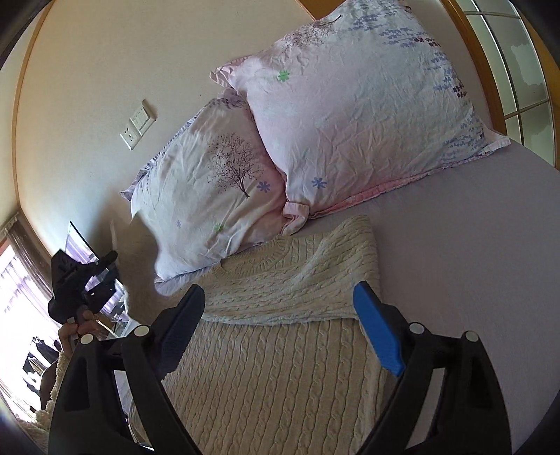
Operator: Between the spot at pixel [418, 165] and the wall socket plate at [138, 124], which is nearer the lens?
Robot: The spot at pixel [418, 165].
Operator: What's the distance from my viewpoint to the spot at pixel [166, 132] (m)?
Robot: 0.525 m.
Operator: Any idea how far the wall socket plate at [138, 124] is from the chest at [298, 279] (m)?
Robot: 0.657 m.
